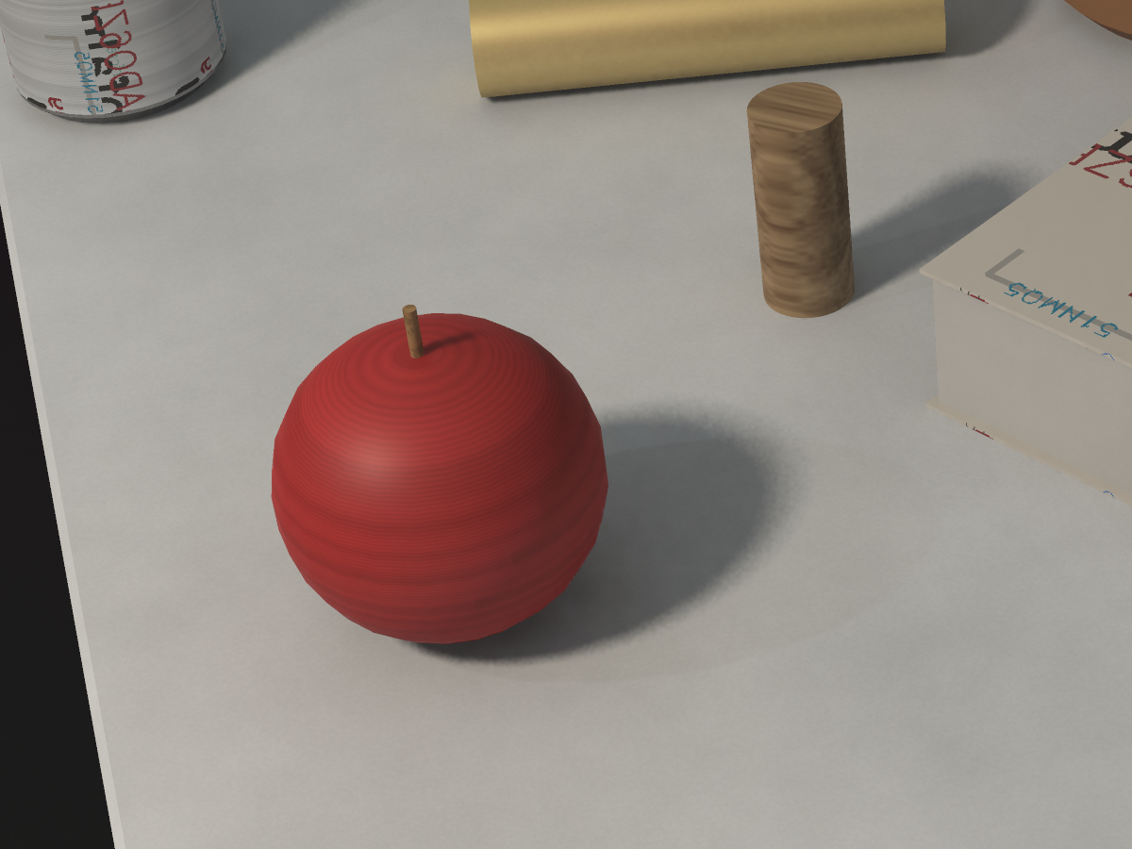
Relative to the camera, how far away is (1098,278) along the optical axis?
57.1 centimetres

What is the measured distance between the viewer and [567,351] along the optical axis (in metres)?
0.63

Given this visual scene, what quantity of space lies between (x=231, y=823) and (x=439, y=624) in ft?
0.17

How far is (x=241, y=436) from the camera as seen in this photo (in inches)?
24.42

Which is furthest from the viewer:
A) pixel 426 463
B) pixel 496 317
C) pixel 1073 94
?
pixel 1073 94

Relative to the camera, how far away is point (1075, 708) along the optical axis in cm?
52.9

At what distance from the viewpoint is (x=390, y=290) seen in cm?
65.6

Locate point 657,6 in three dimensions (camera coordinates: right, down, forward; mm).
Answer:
(21, -97, 695)

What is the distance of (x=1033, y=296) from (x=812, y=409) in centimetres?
5.7

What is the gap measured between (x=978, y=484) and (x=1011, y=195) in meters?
0.10

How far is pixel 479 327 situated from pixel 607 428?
6.9 centimetres

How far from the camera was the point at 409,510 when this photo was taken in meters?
0.53

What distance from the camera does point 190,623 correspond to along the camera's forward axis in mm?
575

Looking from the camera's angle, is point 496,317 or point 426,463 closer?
point 426,463

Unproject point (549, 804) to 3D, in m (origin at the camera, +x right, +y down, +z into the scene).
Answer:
(-0.003, 0.067, 0.525)

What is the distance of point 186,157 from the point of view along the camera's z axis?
2.329ft

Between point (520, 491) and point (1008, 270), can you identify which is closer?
point (520, 491)
